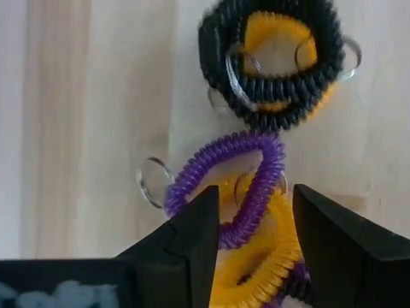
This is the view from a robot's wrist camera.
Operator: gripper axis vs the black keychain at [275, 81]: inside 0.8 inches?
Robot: no
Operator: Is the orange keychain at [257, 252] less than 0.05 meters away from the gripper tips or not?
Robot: yes
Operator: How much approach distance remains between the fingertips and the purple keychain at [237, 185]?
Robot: about 1.0 centimeters
